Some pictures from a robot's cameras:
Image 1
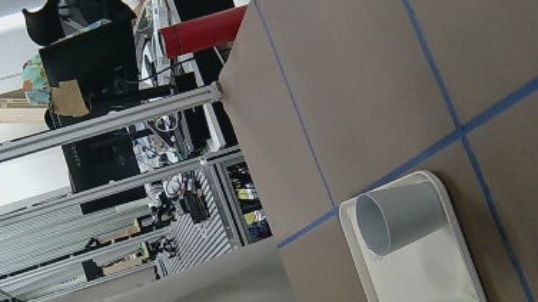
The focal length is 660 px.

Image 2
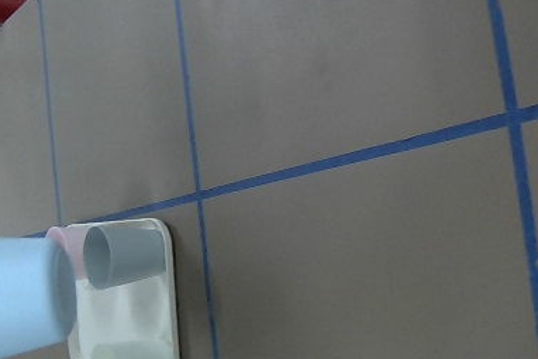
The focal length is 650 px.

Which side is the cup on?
Left
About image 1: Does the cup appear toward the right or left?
Right
